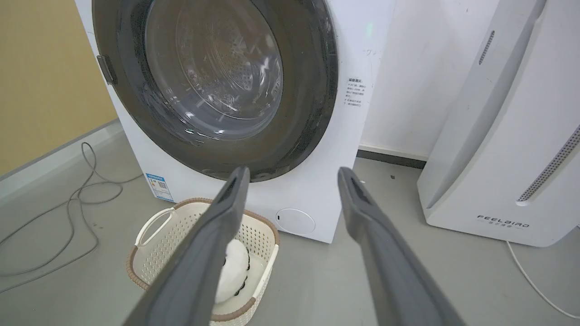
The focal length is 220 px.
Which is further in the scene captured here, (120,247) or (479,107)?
(120,247)

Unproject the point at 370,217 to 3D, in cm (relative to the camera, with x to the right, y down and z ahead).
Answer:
(2.9, 2.0, 8.0)

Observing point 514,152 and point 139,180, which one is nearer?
point 514,152

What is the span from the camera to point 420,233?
2.366ft

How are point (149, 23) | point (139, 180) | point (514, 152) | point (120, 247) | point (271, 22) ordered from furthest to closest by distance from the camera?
point (139, 180) → point (120, 247) → point (514, 152) → point (149, 23) → point (271, 22)

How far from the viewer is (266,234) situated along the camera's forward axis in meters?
0.560

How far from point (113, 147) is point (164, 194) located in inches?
22.58

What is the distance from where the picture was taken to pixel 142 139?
597 millimetres

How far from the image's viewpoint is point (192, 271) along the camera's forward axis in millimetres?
61

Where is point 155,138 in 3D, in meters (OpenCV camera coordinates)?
(-0.324, -0.053, 0.533)

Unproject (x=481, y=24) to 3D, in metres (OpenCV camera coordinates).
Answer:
(0.590, -0.419, 0.655)

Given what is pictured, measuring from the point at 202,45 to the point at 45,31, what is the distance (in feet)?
2.719

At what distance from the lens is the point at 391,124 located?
0.908 metres

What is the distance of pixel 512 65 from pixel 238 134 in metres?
0.606

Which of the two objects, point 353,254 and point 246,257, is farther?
point 353,254

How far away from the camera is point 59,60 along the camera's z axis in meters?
0.832

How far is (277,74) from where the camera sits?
0.434 m

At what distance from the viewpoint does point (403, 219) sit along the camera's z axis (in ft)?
2.510

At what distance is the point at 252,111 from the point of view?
496mm

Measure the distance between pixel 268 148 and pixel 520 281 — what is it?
79.8cm

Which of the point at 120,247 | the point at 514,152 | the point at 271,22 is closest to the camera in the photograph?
the point at 271,22

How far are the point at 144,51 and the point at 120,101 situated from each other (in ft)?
0.431

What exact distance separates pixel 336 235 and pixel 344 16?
59.3 centimetres
